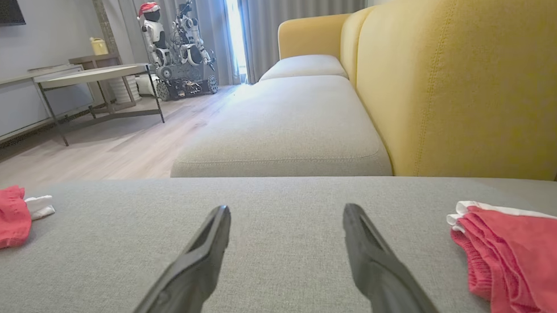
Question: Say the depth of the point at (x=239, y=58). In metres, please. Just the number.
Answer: 3.86

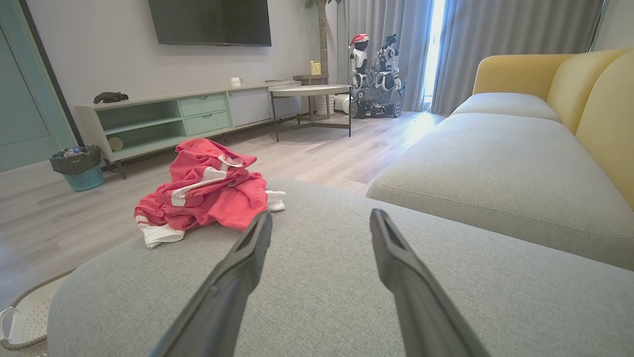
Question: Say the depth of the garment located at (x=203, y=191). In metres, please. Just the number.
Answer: 0.40

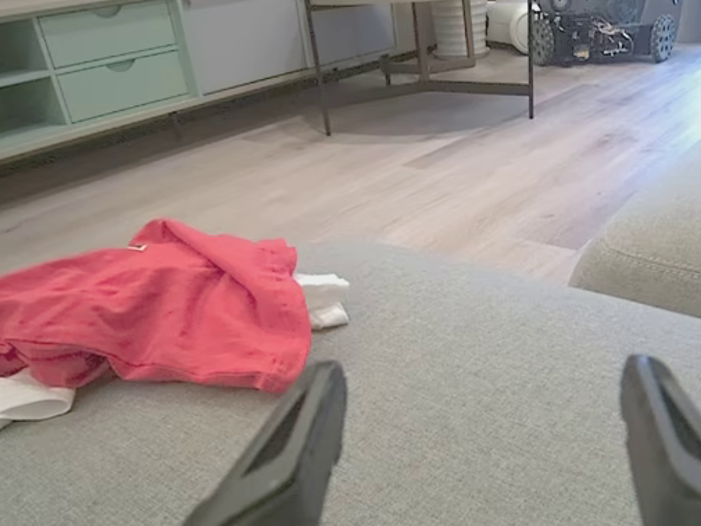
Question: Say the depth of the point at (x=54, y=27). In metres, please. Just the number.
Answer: 2.10

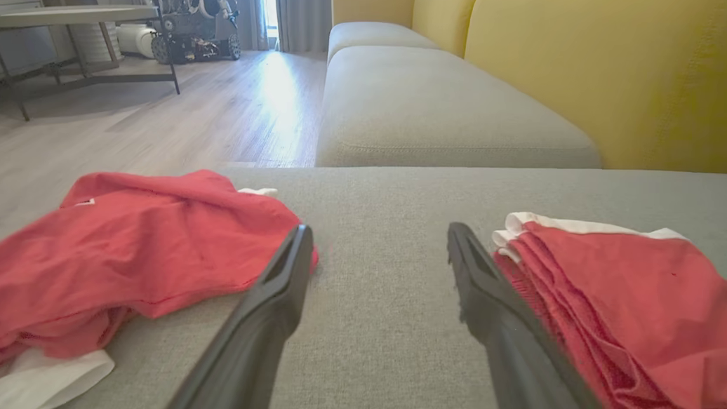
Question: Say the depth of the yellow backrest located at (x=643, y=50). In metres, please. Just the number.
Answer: 0.60

